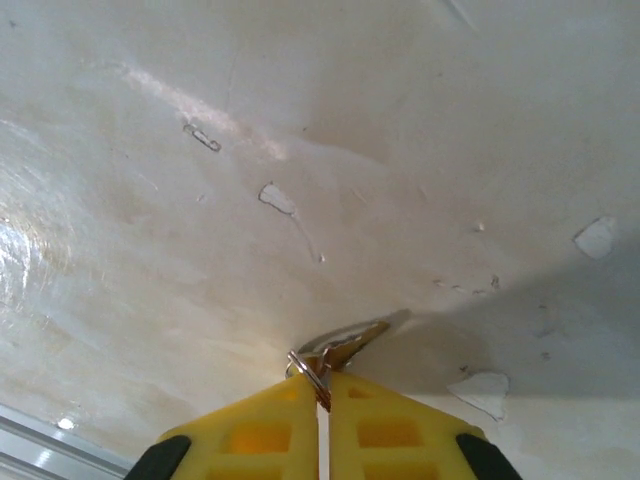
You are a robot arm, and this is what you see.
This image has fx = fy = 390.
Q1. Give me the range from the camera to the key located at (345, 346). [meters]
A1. around 0.088 meters

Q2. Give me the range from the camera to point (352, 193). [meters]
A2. around 0.069 meters

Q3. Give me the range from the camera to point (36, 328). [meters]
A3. around 0.106 meters

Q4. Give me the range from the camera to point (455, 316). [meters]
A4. around 0.078 meters

